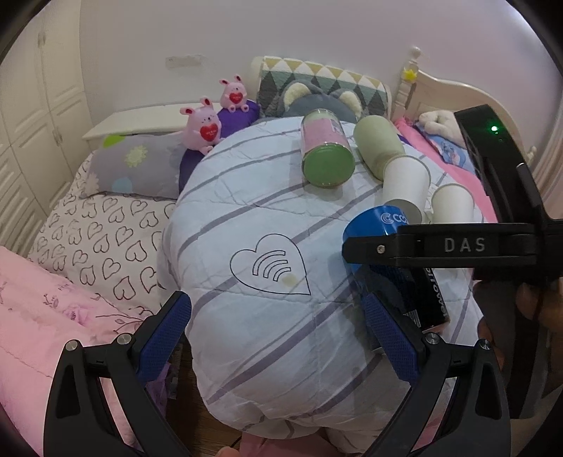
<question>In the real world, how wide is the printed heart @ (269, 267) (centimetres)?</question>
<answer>I'd say 6cm.</answer>
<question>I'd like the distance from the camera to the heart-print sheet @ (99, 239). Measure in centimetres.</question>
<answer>Approximately 63cm.</answer>
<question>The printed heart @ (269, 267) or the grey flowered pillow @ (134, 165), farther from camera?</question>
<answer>The grey flowered pillow is the farther one.</answer>
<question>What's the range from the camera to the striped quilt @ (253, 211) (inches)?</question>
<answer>Approximately 9in.</answer>
